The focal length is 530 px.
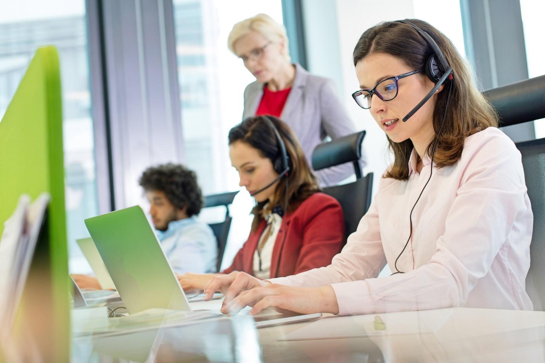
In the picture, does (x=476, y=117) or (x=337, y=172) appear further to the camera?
(x=337, y=172)

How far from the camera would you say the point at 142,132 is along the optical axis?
3.23 m

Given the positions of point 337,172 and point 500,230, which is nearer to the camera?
point 500,230

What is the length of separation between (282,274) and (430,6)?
1.72 metres

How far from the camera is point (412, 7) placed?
2.61 m

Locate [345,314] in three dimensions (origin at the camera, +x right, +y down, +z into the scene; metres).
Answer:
(0.11, 0.20, 0.81)

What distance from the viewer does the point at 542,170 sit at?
44.0 inches

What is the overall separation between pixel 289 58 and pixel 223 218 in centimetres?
117

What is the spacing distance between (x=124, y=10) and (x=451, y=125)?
105 inches

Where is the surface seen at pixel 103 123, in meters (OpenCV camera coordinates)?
(-1.02, -0.35, 3.19)

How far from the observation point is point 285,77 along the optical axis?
8.28 ft

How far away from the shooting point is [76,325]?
1.83 ft

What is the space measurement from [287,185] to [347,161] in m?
0.23

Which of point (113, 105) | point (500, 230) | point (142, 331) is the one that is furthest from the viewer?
point (113, 105)

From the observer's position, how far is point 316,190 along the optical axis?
5.82ft

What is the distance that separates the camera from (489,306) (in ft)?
3.05

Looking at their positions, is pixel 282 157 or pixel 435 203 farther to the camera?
pixel 282 157

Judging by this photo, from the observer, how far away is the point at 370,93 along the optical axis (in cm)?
113

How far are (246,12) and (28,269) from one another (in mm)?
3223

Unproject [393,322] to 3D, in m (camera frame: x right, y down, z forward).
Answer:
(0.14, 0.16, 0.61)

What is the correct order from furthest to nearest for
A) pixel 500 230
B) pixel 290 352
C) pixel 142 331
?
pixel 500 230 → pixel 142 331 → pixel 290 352

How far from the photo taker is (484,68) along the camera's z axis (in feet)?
8.18

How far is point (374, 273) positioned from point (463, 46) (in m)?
1.70
